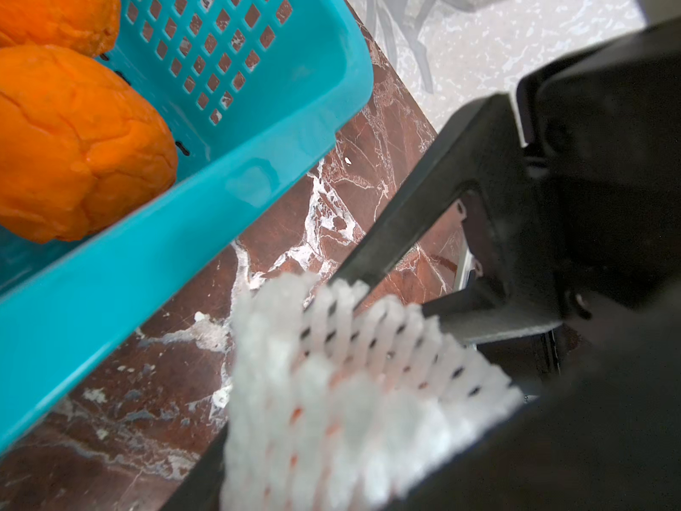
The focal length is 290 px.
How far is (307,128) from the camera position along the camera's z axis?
9.6cm

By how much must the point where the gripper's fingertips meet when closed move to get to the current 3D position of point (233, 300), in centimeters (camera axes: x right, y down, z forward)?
(-6.1, -2.5, 7.3)

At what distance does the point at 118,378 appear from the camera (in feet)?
0.413

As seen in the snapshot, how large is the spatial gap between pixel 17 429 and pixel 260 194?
59 millimetres

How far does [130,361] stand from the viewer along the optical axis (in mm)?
130

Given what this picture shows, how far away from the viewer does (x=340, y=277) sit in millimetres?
76

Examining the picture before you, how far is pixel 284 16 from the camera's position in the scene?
0.135 m

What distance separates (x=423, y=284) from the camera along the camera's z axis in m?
0.294

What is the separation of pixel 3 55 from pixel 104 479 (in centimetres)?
14.8

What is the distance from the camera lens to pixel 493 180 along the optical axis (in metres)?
0.076

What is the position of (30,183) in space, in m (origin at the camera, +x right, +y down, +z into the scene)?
(-0.097, -0.021, 0.086)

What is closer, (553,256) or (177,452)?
(553,256)

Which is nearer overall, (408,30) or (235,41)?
(235,41)

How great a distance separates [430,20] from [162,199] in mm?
480

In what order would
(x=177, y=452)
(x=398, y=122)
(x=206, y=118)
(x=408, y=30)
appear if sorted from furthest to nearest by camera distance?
1. (x=408, y=30)
2. (x=398, y=122)
3. (x=206, y=118)
4. (x=177, y=452)

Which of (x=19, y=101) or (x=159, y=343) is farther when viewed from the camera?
(x=159, y=343)

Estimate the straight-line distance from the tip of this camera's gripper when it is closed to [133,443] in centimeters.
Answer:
9.7

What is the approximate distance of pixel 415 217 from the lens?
0.246 ft

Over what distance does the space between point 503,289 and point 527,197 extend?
0.025 metres

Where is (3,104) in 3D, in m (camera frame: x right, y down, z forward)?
(-0.096, -0.040, 0.078)

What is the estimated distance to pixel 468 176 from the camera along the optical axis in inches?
2.93

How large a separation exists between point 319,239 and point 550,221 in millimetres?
160

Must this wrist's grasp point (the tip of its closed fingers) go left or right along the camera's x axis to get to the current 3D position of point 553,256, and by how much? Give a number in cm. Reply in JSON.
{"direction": "right", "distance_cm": 6.5}

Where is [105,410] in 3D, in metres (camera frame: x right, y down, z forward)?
(-0.102, 0.063, 0.121)

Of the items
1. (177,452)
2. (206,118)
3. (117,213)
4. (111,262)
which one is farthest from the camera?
(206,118)

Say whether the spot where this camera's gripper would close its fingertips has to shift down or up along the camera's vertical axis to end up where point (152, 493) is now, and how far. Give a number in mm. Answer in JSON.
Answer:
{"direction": "down", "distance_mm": 48}
